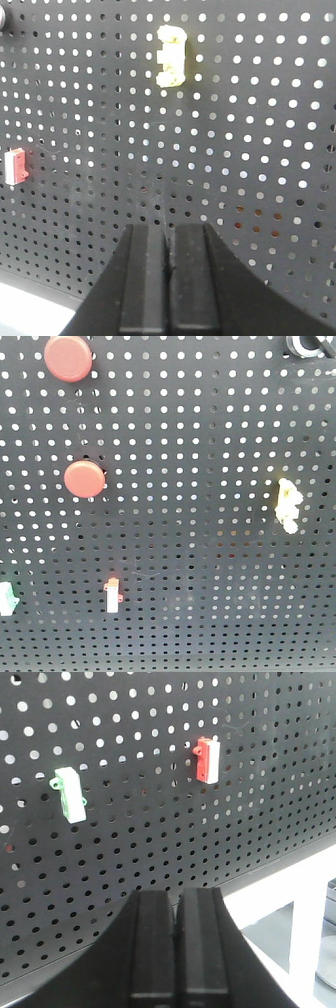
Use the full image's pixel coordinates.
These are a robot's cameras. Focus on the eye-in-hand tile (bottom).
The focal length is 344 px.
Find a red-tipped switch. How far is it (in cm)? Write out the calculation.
Position in the image: (207, 760)
Edges: (204, 781), (206, 738)
Size in the image = sqrt((206 - 204)**2 + (781 - 738)**2) = 43 px
Real size ~ 3.9 cm
Distance = focal length * real size / size in the image = 344 * 3.9 / 43 = 31.2 cm
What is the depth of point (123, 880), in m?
0.326
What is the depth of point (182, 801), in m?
0.328
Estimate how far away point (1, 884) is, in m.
0.265
